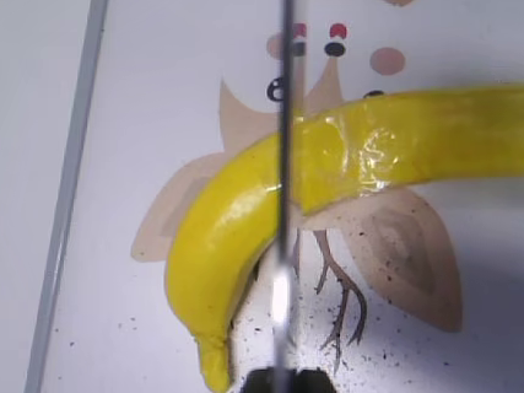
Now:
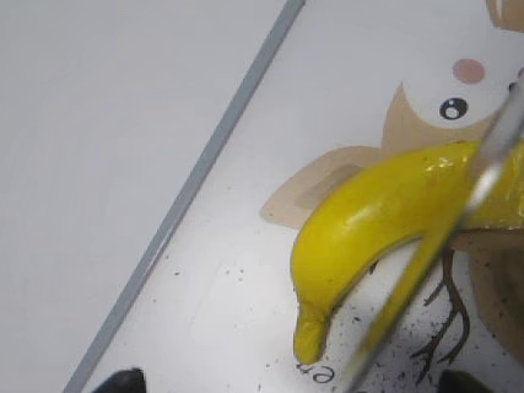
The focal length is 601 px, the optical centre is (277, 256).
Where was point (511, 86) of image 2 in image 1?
[327, 48]
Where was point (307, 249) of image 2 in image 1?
[175, 283]
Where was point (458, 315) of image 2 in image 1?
[350, 292]
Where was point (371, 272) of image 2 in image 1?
[255, 277]
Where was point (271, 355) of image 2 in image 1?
[189, 392]
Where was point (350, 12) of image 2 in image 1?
[147, 26]
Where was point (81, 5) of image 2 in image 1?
out of view
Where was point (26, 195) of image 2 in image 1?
out of view
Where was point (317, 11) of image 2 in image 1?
[115, 35]
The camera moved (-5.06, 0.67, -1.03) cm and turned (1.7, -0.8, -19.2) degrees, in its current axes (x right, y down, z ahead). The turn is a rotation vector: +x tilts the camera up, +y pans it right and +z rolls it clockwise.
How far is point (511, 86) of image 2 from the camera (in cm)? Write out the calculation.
Match in image 1: (327, 48)
Lens distortion: small
Without the rotation = (327, 48) rotated by (-1.7, 0.8, 19.2) degrees = (397, 96)
Shift in x = 397 - 511 = -114 px
Pixels from centre = 397 - 277 = 120 px
Depth = (focal length * move right - pixels from centre * move ahead) / shift = (601 * (-5.06) - 120 * (-1.03)) / (-114) = (-3041.06 - (-123.6)) / (-114) = -2917.46 / (-114) = 25.6 cm
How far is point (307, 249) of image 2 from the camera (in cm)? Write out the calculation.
Match in image 1: (175, 283)
Lens distortion: small
Without the rotation = (175, 283) rotated by (-1.7, 0.8, 19.2) degrees = (177, 267)
Shift in x = 177 - 307 = -130 px
Pixels from centre = 177 - 277 = -100 px
Depth = (focal length * move right - pixels from centre * move ahead) / shift = (601 * (-5.06) - (-100) * (-1.03)) / (-130) = (-3041.06 - 103) / (-130) = -3144.06 / (-130) = 24.2 cm
